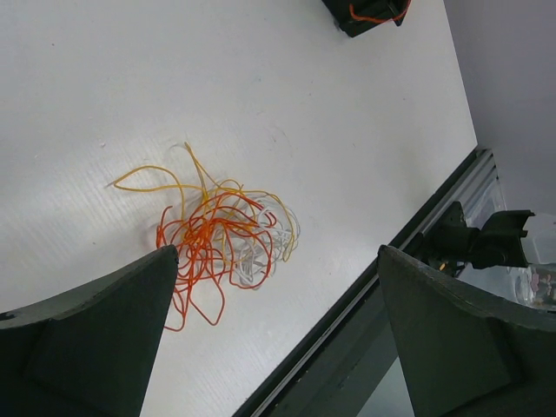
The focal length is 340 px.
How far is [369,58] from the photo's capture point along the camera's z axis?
1.648 feet

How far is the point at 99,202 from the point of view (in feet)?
0.934

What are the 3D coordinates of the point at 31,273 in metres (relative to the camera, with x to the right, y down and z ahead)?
(-0.189, 0.045, 0.257)

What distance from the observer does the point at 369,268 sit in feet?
1.679

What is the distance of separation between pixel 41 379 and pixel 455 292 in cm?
9.8

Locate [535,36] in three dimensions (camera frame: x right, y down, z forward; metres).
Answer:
(0.464, -0.323, 0.613)

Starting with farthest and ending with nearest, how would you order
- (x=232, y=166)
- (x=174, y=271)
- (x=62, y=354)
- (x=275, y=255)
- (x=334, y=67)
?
(x=334, y=67), (x=275, y=255), (x=232, y=166), (x=174, y=271), (x=62, y=354)

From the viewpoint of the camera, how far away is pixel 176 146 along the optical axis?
325 millimetres

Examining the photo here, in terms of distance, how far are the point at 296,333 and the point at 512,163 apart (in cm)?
65.6

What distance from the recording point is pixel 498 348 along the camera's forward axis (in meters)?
0.067

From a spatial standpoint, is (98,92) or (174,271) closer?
(174,271)

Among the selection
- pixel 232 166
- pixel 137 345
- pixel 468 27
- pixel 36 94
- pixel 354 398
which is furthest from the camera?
pixel 468 27

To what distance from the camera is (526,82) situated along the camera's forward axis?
2.157ft

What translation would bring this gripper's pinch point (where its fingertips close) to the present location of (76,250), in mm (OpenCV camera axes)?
(-164, 13, 125)

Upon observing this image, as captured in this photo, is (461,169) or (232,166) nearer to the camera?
(232,166)

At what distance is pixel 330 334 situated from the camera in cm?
46.3

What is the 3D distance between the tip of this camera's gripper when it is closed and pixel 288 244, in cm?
26.4

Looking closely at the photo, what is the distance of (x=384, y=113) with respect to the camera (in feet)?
1.725

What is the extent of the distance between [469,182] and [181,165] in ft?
2.034

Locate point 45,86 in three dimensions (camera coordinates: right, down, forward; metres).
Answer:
(-0.181, -0.098, 0.260)

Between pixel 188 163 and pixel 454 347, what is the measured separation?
29.3cm

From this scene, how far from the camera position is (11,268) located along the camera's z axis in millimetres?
249

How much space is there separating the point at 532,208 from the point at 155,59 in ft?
2.794

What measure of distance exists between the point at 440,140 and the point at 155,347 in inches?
25.40

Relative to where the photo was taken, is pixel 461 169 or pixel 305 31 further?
pixel 461 169

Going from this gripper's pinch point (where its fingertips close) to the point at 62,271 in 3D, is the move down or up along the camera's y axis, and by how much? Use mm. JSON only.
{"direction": "down", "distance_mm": 29}

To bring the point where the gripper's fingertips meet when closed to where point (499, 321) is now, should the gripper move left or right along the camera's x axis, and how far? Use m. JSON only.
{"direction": "right", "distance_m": 0.046}
